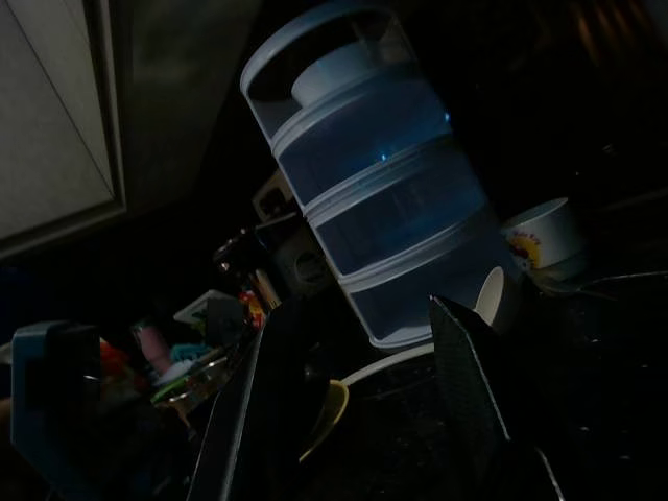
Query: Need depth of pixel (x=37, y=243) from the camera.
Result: 1327 mm, roughly.
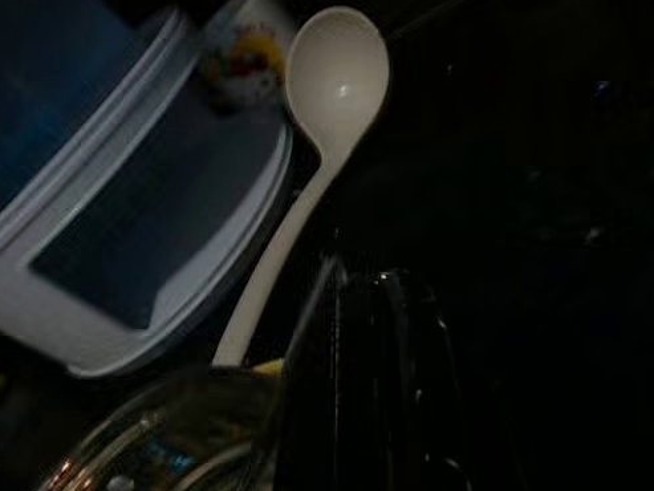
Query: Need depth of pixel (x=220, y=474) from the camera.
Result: 195 mm, roughly.
